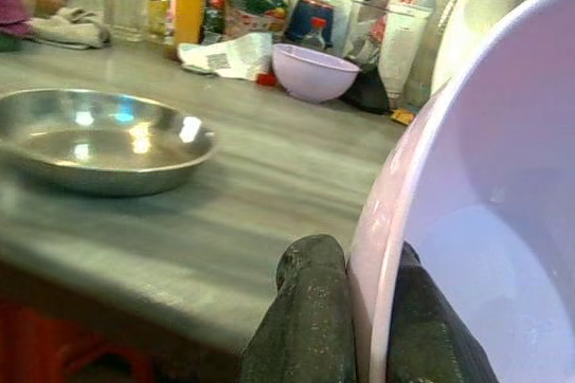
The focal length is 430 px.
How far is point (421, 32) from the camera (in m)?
0.70
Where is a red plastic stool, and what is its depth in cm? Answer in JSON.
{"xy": [20, 353], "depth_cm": 52.3}
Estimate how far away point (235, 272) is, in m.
0.26
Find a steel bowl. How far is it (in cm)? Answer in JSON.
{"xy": [91, 142], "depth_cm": 33.4}
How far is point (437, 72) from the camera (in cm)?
54.5
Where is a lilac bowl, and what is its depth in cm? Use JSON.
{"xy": [315, 76], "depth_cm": 62.5}
